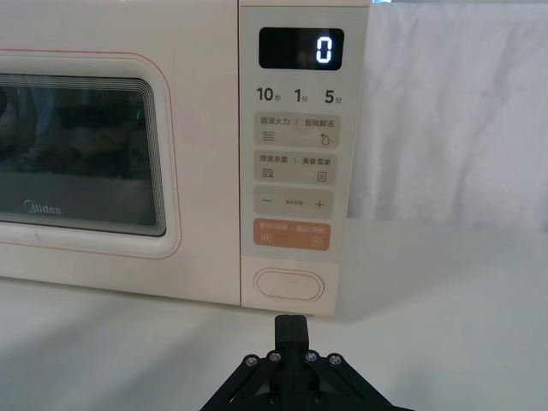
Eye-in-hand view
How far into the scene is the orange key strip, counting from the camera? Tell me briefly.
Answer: I'd estimate 25.9 cm.
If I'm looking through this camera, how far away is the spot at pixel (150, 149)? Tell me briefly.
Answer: That's 25.5 cm.
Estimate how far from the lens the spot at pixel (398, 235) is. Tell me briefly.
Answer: That's 46.0 cm.
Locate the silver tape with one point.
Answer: The camera can't see the silver tape from here.
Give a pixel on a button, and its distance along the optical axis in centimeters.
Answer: (289, 284), 27.8 cm
